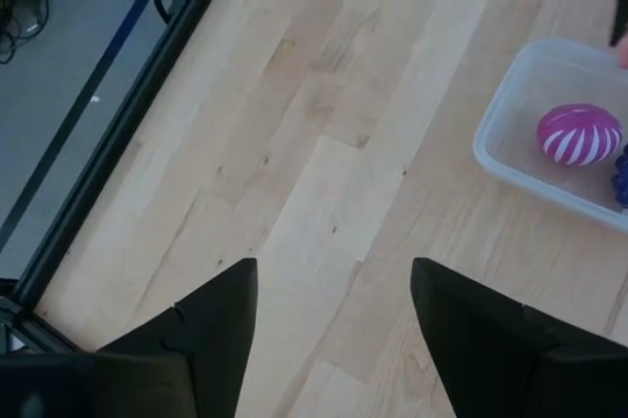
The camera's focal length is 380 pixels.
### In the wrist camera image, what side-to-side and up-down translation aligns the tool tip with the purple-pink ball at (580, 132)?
19.4 centimeters right and 1.7 centimeters up

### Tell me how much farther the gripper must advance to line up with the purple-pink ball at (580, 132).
approximately 18.3 centimeters

